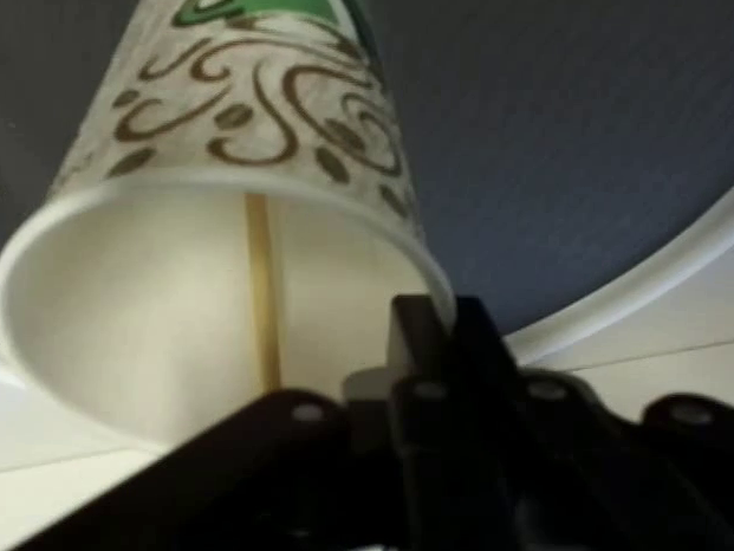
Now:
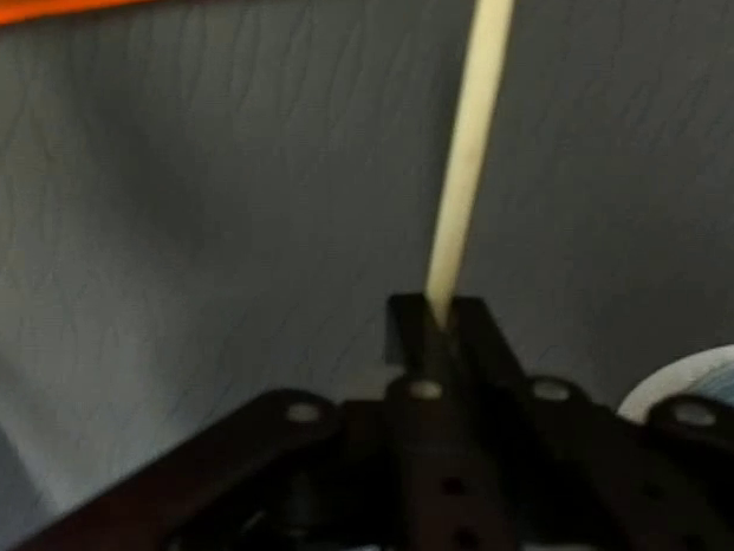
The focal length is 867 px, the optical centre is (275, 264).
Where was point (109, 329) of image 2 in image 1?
out of view
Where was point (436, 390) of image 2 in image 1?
on the gripper
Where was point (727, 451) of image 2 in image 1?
on the gripper
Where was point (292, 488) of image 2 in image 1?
on the gripper
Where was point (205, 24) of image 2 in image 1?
out of view
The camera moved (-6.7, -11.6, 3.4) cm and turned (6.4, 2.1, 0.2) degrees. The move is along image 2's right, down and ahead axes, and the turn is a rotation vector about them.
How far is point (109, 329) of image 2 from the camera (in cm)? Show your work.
Match in image 1: out of view, so can't triangulate
Depth ≈ 21.9 cm
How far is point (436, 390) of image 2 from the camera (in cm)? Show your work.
Match in image 1: it moves with the camera, so can't triangulate
Depth ≈ 12.7 cm
